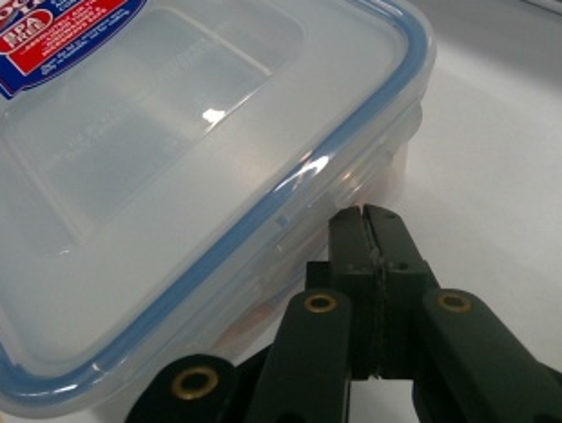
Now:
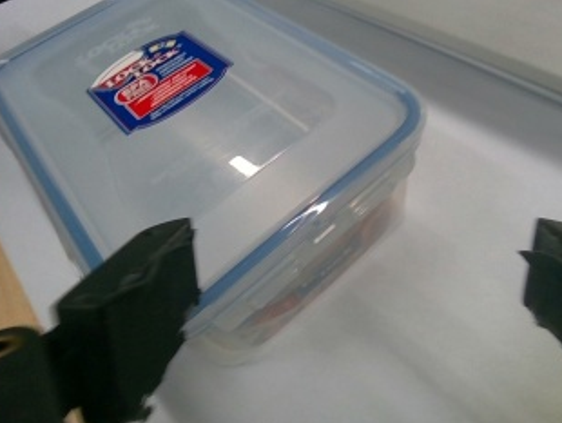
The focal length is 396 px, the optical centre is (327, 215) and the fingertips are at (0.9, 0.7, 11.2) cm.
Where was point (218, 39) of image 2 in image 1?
out of view
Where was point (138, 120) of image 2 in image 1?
[24, 77]
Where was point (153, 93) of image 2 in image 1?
[45, 36]
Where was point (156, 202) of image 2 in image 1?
[53, 196]
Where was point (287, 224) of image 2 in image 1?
[256, 206]
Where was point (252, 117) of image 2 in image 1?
[191, 64]
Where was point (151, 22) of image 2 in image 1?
out of view
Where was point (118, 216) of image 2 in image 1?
[2, 229]
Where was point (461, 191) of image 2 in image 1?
[474, 147]
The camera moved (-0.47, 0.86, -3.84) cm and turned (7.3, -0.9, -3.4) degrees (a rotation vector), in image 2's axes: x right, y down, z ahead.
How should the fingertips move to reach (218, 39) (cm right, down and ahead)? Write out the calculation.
Match in image 1: out of view, so can't triangulate
Estimated depth ≈ 17.6 cm
Right of the camera = (x - centre x) * depth / focal length = (218 - 327) * 17.6 / 396 = -4.8 cm
Down from the camera = (y - centre y) * depth / focal length = (39 - 215) * 17.6 / 396 = -7.8 cm
Offset = (right, down, depth) - fingertips = (-4.8, -7.8, 17.6) - (0.9, 0.7, 11.2) = (-5.7, -8.5, 6.4) cm
Is that point where the fingertips would close? no
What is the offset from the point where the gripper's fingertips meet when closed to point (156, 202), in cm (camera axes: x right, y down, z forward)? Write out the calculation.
Match in image 1: (53, 196)
Lens distortion: small
Corrected for the turn = (53, 196) rotated by (-7.3, 0.9, 3.4) degrees = (62, 231)
Shift in x = 62 - 156 = -94 px
Pixels from centre = 62 - 327 = -265 px
Depth = (focal length * move right - pixels from centre * move ahead) / shift = (396 * (-0.47) - (-265) * (-3.84)) / (-94) = (-186.12 - 1017.6) / (-94) = -1203.72 / (-94) = 12.8 cm
Right of the camera = (x - centre x) * depth / focal length = (156 - 327) * 12.8 / 396 = -5.5 cm
Down from the camera = (y - centre y) * depth / focal length = (202 - 215) * 12.8 / 396 = -0.4 cm
Offset = (right, down, depth) - fingertips = (-5.5, -0.4, 12.8) - (0.9, 0.7, 11.2) = (-6.4, -1.1, 1.6) cm
Is that point where the fingertips would close? no
